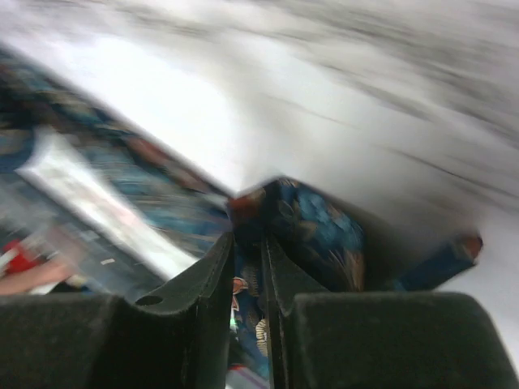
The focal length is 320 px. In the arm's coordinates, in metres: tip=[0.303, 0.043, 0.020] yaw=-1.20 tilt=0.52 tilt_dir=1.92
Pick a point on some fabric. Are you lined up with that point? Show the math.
Fabric: at (318, 235)
Spot straight below the gripper: (257, 225)
Error right in the image ≈ 0.031 m
Error up in the image ≈ 0.028 m (as if seen from straight overhead; perspective puts the point's pixel below the landing spot)
Image right, in the arm's axes = (cos(yaw), sin(yaw)) = (cos(-1.20), sin(-1.20)) = (0.362, -0.932)
Image up, in the arm's axes = (-sin(yaw), cos(yaw)) = (0.932, 0.362)
Move = error right × image right + error up × image up = 0.031 × (0.362, -0.932) + 0.028 × (0.932, 0.362) = (0.037, -0.019) m
Target = tip + move = (0.303, 0.043) + (0.037, -0.019) = (0.340, 0.024) m
Length of the move = √(0.037² + (-0.019)²) = 0.042 m
Lined up (within 0.02 m)? 0.042 ≥ 0.02, so no
